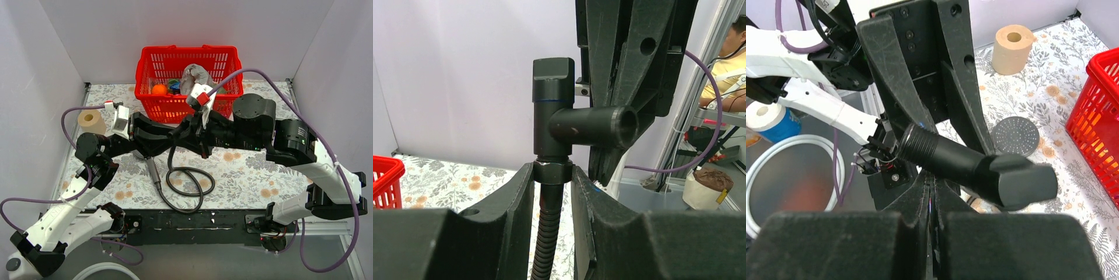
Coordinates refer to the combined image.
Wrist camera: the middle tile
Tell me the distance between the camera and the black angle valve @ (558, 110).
approx. 13 centimeters
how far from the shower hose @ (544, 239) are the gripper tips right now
approx. 4 centimeters
